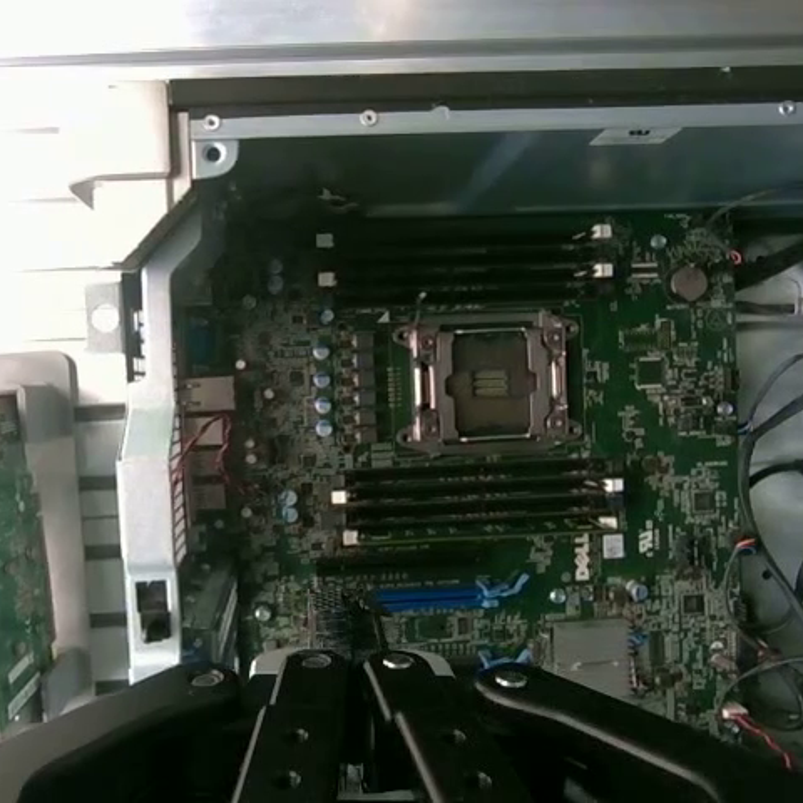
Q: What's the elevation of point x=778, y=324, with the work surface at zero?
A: 0.0cm.
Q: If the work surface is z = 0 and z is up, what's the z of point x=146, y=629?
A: 16.7cm.
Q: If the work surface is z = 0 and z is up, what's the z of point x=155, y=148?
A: 16.7cm.
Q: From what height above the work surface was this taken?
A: 37.5cm.
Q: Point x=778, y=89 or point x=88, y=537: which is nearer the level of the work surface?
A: Point x=88, y=537.
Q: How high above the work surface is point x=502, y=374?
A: 1.6cm.
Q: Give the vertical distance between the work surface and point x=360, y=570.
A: 1.5cm.
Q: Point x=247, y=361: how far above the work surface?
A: 1.6cm.
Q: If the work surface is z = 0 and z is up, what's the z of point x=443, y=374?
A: 1.9cm.
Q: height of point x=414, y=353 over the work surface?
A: 1.7cm.
